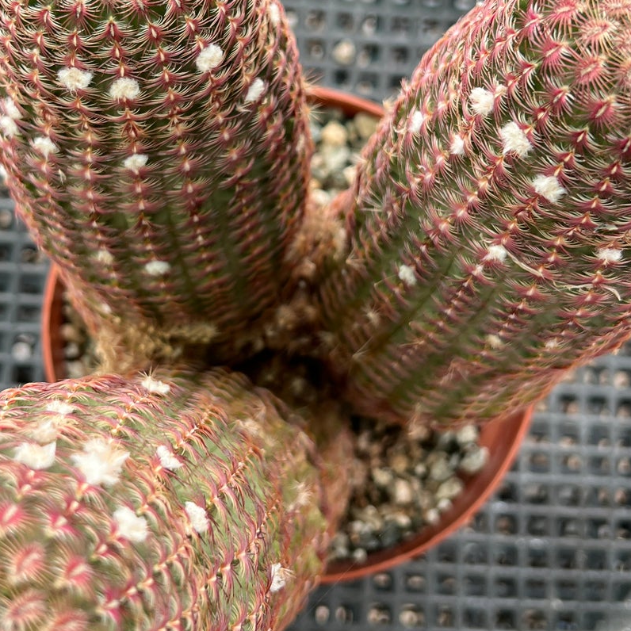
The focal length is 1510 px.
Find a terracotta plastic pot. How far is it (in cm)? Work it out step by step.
Location: (491, 431)
Edges: (51, 271), (481, 500)
Size in pixels = √((481 - 51)² + (500 - 271)²) = 487 px
Physical size ≈ 14.8 cm
Depth = focal length × physical size / size in pixels = 1510 × 14.8 / 487 = 45.9 cm
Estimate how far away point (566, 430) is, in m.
0.494
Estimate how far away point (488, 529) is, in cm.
48.4
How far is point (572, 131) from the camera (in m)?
0.281
